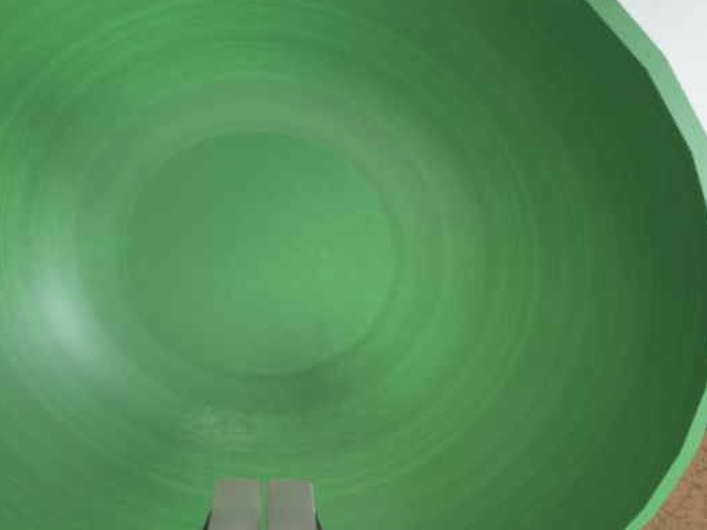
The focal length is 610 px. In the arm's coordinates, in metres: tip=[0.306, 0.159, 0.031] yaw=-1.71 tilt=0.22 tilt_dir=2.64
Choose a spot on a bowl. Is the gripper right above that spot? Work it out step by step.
Bowl: pixel (267, 251)
Where the gripper would land: (291, 276)
Offset right in the image ≈ -0.008 m
Offset up in the image ≈ 0.008 m
Image right, in the arm's axes = (cos(yaw), sin(yaw)) = (cos(-1.71), sin(-1.71)) = (-0.139, -0.990)
Image up, in the arm's axes = (-sin(yaw), cos(yaw)) = (0.990, -0.139)
Move = offset right × image right + offset up × image up = -0.008 × (-0.139, -0.990) + 0.008 × (0.990, -0.139) = (0.009, 0.007) m
Goal = tip + move = (0.306, 0.159) + (0.009, 0.007) = (0.315, 0.166) m
Length of the move = √(0.009² + 0.007²) = 0.011 m
Lined up (within 0.02 m)? 0.011 < 0.02, so yes
